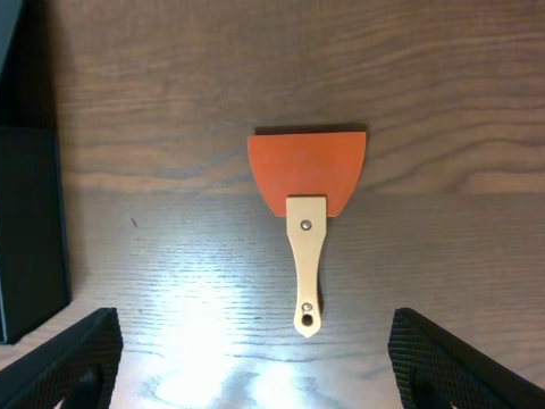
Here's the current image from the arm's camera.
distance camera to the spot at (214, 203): 340 mm
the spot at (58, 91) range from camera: 338 mm
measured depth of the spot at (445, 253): 326 mm
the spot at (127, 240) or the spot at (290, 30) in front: The spot at (290, 30)
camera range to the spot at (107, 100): 335 mm
